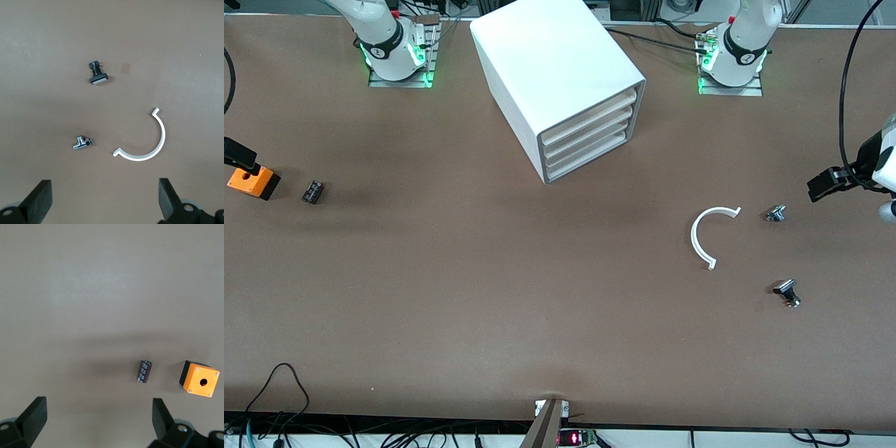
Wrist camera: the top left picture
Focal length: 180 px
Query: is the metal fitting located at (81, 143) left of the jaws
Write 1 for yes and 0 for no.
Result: 1
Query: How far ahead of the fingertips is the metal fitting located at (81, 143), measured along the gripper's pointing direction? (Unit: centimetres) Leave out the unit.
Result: 38.0
